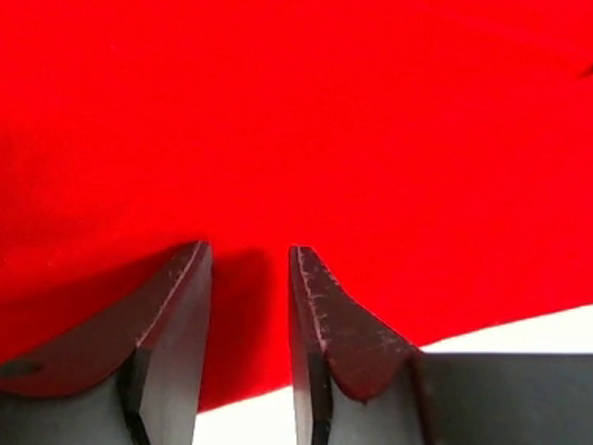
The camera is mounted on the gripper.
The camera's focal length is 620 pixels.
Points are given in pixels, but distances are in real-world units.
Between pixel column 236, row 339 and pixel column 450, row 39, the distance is 4 inches.
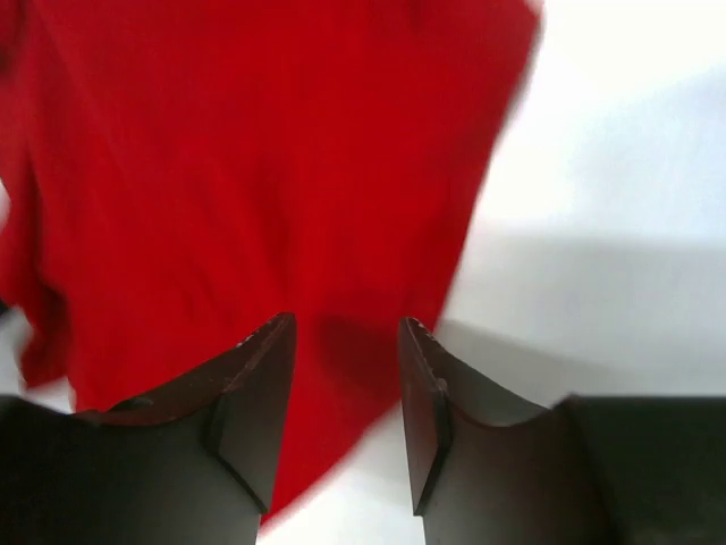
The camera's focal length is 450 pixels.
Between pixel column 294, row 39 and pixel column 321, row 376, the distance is 5 inches.
